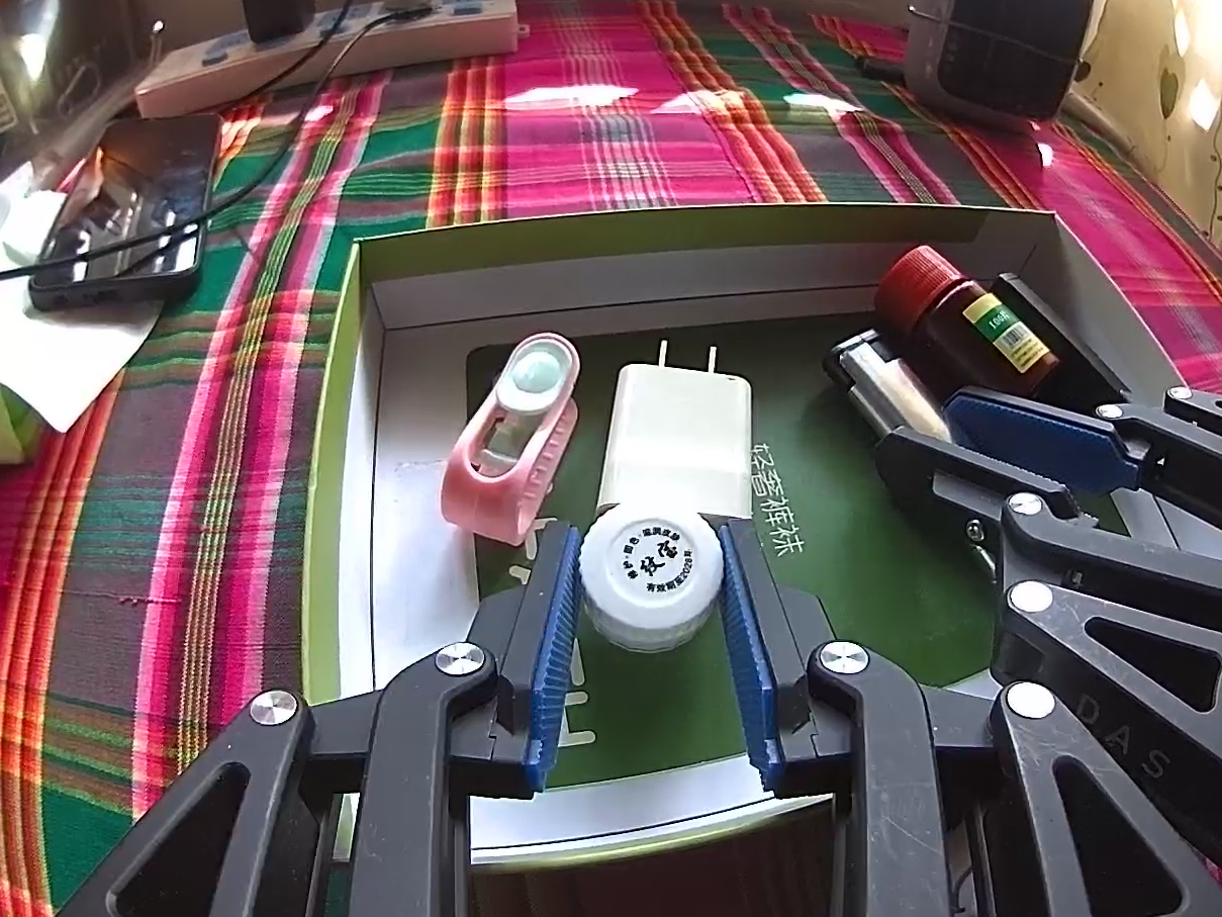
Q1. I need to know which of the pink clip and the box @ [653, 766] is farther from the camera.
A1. pink clip

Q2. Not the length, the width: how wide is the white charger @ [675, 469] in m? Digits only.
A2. 0.031

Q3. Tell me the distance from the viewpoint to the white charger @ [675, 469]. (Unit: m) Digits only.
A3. 0.130

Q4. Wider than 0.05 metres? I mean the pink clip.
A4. No.

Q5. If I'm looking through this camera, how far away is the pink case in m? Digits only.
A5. 0.124

